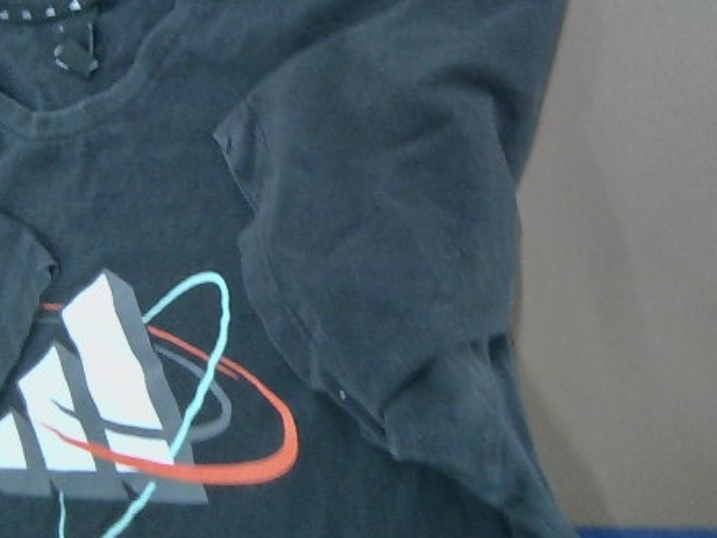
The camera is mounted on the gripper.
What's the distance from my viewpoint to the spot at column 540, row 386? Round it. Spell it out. Twenty-eight centimetres.
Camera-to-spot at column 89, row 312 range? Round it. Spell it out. Forty centimetres.
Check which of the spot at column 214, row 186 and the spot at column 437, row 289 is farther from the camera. The spot at column 214, row 186.
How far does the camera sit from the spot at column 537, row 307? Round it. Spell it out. Twenty-eight centimetres.
